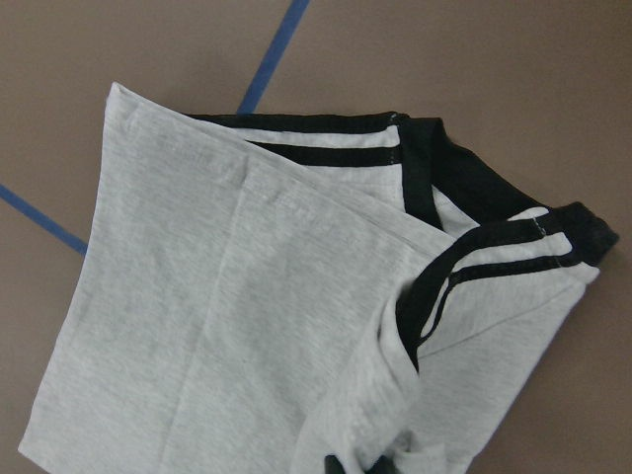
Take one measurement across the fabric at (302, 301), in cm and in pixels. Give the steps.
Physical size ≈ 31.8 cm
Edge pixels: (80, 278), (556, 328)
Size in the image = √((556 − 80)² + (328 − 278)²) = 479 px
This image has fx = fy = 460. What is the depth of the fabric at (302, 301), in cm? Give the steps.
Distance = focal length × physical size / size in the image = 460 × 31.8 / 479 = 30.5 cm
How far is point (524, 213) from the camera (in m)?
0.252
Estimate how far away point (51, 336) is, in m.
0.355
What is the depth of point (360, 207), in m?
0.272
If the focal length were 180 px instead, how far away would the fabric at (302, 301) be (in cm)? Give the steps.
Distance = focal length × physical size / size in the image = 180 × 31.8 / 479 = 11.9 cm
